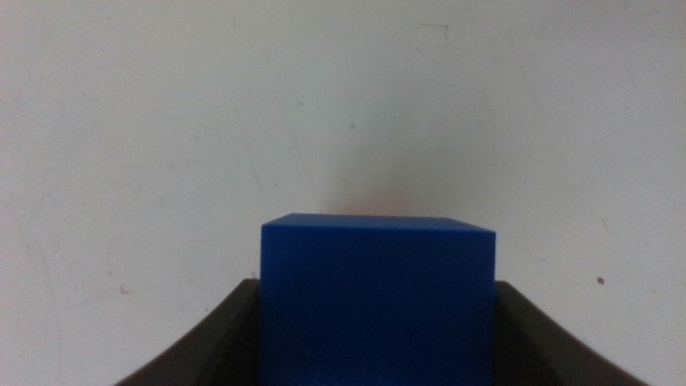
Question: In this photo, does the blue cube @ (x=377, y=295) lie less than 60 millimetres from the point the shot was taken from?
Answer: No

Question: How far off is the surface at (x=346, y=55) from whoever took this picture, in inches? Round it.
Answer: 11 inches

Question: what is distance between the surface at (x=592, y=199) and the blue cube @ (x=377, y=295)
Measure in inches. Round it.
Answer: 8 inches

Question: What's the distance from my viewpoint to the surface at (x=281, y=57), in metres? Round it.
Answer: 0.27 metres

